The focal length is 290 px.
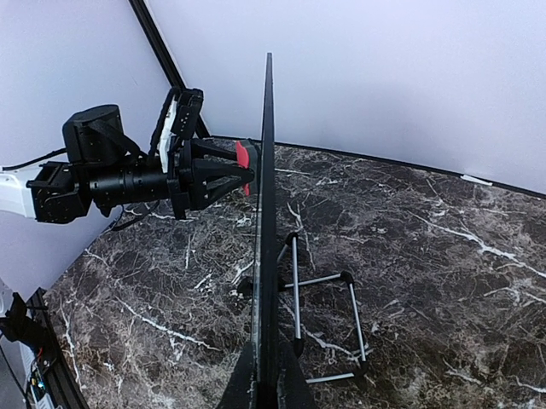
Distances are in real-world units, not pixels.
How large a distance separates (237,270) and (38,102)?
65.4 cm

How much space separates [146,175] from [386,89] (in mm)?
436

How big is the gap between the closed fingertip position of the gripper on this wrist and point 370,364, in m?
0.28

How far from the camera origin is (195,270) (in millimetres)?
515

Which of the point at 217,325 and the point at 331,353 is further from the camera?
the point at 217,325

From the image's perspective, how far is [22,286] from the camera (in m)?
0.61

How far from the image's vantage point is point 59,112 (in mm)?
611

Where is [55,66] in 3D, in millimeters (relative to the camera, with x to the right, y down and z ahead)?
(-545, -360, 566)

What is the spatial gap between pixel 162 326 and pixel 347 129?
0.54 m

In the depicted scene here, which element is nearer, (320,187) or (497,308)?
(497,308)

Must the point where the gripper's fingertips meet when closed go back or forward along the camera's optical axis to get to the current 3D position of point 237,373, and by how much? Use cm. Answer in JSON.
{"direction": "back", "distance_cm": 2.2}

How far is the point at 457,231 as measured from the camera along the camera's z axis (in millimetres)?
387

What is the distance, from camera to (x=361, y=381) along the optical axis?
0.29m

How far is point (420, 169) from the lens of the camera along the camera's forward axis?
1.672 ft

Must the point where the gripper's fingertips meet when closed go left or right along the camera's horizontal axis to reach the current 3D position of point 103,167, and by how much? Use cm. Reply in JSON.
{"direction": "left", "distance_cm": 19.2}

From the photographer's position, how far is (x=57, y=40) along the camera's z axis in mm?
544

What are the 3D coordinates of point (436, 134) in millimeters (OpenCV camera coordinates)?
(320, -133, 472)

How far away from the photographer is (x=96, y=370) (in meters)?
0.41

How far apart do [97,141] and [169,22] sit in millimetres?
606

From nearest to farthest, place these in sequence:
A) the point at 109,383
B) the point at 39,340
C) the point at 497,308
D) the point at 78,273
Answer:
the point at 497,308, the point at 109,383, the point at 39,340, the point at 78,273

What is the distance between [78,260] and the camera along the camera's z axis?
67.1 cm

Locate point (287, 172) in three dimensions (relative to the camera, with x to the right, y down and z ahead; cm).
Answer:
(4.8, -7.2, 64.0)

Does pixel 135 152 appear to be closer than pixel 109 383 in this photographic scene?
Yes

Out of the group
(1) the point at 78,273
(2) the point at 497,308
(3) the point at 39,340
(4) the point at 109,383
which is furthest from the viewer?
(1) the point at 78,273

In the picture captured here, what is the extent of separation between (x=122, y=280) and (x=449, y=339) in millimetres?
599

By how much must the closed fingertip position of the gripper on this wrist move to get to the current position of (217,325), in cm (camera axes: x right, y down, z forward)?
(-7.2, 13.2, 32.2)

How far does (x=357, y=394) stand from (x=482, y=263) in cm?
25.1
